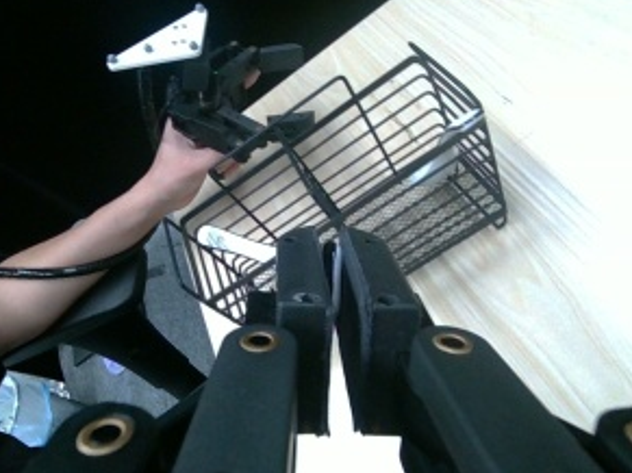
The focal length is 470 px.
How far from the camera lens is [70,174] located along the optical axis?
1353 mm

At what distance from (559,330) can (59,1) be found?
3.705ft

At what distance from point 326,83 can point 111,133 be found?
975mm

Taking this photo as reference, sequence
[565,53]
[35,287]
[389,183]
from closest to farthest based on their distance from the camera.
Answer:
[389,183], [565,53], [35,287]

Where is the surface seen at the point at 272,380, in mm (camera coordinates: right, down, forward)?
(-6, 19, 62)

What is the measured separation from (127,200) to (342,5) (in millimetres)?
932

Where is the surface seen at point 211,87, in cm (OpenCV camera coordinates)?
(-9.1, -13.0, 40.3)

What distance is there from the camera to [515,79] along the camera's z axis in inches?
16.94

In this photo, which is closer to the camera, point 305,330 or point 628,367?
point 305,330

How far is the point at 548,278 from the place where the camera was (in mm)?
341

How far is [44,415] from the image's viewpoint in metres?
1.153

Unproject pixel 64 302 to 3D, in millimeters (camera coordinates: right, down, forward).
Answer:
(-263, 69, 471)

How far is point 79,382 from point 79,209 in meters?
0.551

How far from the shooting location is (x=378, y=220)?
1.389ft

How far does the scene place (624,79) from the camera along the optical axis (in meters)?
0.386

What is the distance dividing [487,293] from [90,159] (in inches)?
50.52

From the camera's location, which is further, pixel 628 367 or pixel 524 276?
pixel 524 276

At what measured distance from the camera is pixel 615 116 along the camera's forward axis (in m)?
0.375

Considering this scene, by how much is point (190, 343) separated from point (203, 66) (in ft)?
3.543

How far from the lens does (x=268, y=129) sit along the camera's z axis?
0.383 m

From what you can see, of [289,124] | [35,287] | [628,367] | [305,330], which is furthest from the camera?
[35,287]

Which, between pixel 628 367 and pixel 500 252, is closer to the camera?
pixel 628 367

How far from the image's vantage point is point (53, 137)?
1241 mm
